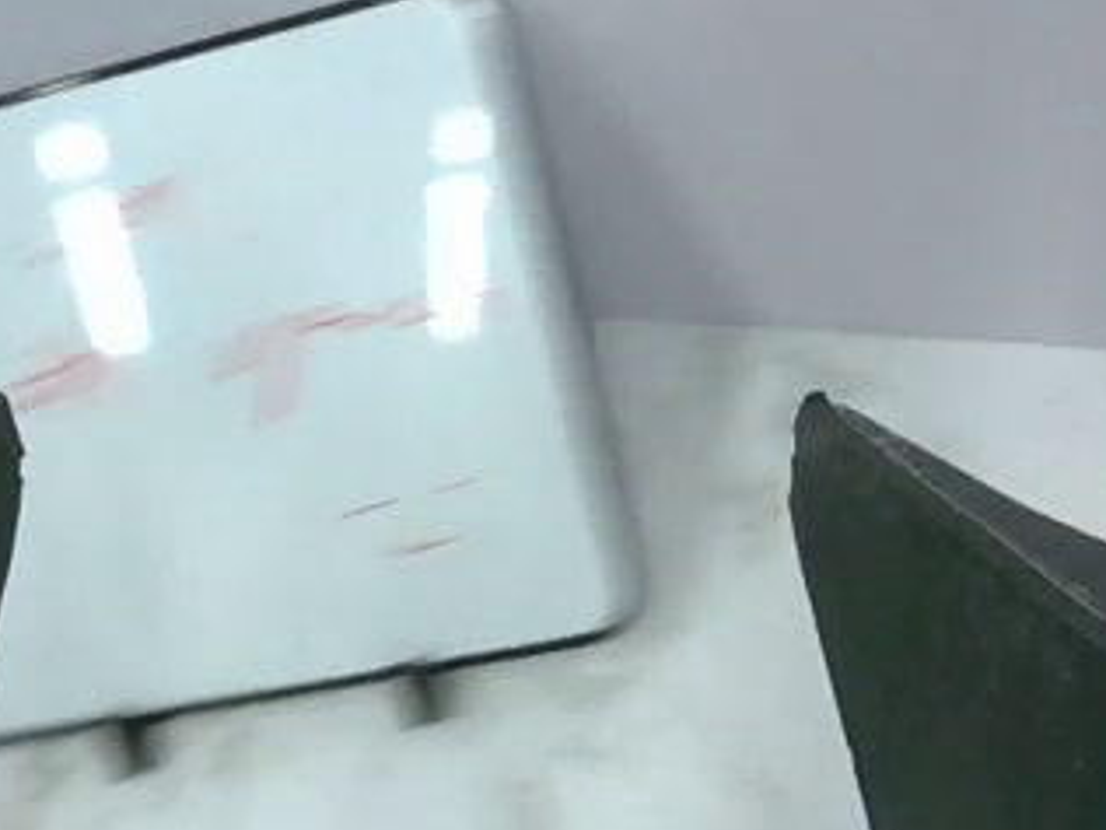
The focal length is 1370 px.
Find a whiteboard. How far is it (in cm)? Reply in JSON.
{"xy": [183, 348], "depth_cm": 61.5}
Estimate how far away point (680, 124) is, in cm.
63.1
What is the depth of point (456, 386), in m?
0.598
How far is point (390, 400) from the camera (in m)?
0.604
